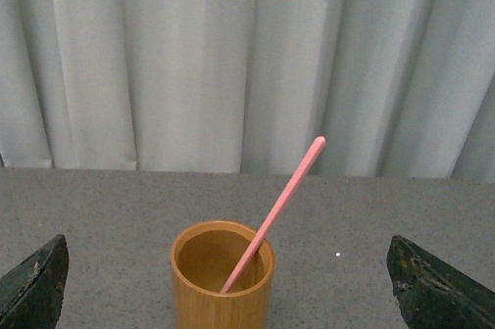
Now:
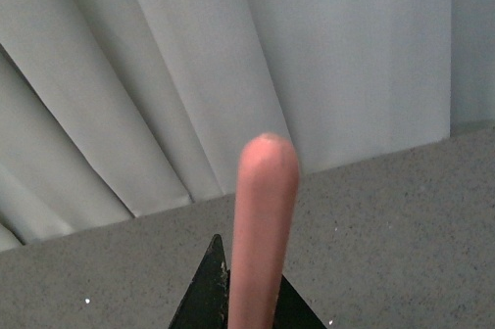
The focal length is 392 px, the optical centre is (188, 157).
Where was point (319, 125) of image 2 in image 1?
[156, 137]
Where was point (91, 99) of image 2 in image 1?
[2, 55]
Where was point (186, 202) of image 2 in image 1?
[48, 165]
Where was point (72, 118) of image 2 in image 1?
out of view
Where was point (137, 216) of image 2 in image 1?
[6, 166]
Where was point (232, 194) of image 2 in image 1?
[83, 169]
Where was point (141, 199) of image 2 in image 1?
[13, 150]
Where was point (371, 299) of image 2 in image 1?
[137, 240]
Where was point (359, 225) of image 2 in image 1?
[154, 203]
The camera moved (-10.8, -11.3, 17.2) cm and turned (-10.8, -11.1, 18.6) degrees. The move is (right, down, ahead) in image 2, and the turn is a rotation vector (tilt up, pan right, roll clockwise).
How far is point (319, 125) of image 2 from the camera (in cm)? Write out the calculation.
In image 1: (156, 137)
Lens distortion: small
Corrected for the turn = (156, 137) rotated by (10.8, 11.1, -18.6) degrees = (214, 62)
Parallax in x = 214 − 319 = -105 px
Pixels from centre = 214 − 188 = 26 px
Depth = (focal length × move right − pixels from centre × move ahead) ÷ parallax = (392 × (-10.8) − 26 × 17.2) ÷ (-105) = (-4233.6 − 447.2) ÷ (-105) = -4680.8 ÷ (-105) = 44.6 cm
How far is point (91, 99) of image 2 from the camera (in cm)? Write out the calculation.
In image 1: (2, 55)
Lens distortion: small
Corrected for the turn = (2, 55) rotated by (10.8, 11.1, -18.6) degrees = (47, 37)
Parallax in y = 37 − 99 = -62 px
Pixels from centre = 37 − 157 = -120 px
Depth = (focal length × move down − pixels from centre × move ahead) ÷ parallax = (392 × (-11.3) − (-120) × 17.2) ÷ (-62) = (-4429.6 − (-2064)) ÷ (-62) = -2365.6 ÷ (-62) = 38.2 cm
